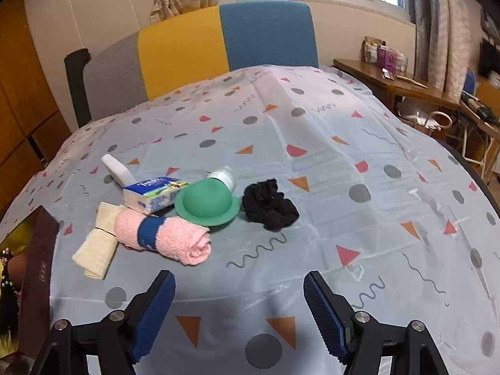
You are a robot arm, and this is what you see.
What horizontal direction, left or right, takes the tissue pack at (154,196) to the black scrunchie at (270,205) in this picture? right
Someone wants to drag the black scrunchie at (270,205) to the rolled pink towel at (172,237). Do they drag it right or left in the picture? left
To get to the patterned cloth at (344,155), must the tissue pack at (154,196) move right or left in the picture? right
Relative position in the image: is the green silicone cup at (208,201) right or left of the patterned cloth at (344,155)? left
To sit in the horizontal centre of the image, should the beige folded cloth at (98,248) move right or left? right
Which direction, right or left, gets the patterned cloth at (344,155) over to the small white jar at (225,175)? left
